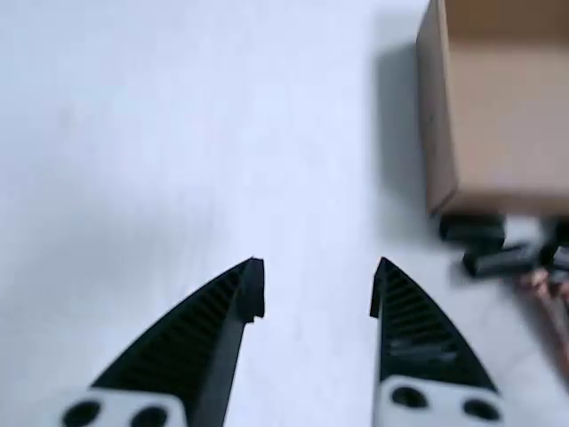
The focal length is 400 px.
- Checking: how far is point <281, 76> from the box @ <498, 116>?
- 166 millimeters
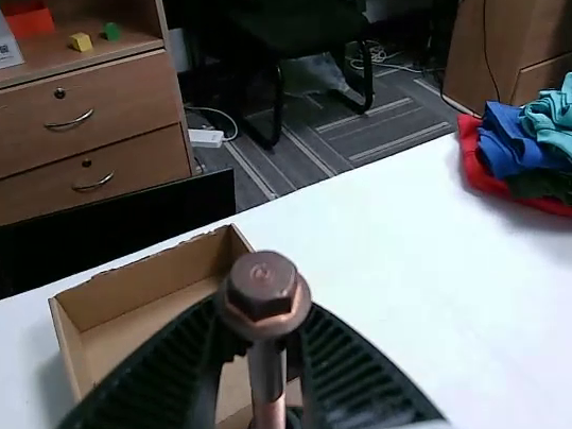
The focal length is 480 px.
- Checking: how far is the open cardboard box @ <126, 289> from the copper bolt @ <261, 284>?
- 347 millimeters
